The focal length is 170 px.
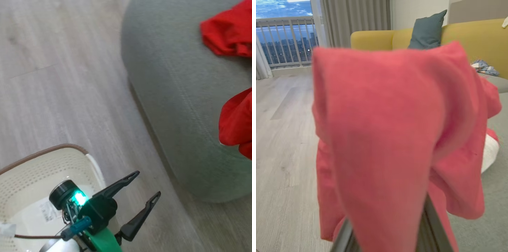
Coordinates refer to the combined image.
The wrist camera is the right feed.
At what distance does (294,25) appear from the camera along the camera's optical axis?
343.7cm

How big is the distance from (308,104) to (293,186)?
120.1 cm

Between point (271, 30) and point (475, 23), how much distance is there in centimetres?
363.8

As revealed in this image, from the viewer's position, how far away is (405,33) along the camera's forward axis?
233.8cm

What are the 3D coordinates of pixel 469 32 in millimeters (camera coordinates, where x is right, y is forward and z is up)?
(671, 1294, 714)

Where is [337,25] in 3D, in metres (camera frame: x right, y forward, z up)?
(-0.877, 3.471, 1.985)

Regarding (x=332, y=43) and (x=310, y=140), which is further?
(x=332, y=43)

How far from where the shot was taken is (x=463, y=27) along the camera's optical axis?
1373 mm

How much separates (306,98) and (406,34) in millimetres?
1510

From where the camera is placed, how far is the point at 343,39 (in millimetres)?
3591

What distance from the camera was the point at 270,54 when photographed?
11.469 ft

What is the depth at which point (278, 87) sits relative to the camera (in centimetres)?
262.5

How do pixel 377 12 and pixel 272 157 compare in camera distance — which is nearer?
pixel 272 157

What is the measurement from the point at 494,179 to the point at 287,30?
422.4 centimetres

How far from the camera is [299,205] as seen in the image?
0.72 metres

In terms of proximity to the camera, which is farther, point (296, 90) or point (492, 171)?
point (296, 90)

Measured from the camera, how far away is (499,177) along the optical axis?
0.29 metres
